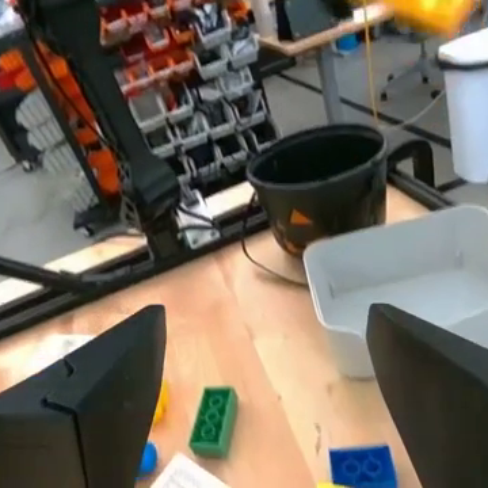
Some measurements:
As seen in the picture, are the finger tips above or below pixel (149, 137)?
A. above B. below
B. below
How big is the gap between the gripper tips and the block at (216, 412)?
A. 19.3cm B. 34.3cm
B. 34.3cm
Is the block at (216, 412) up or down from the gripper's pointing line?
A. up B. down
B. down
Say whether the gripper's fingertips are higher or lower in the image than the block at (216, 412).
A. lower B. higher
B. higher
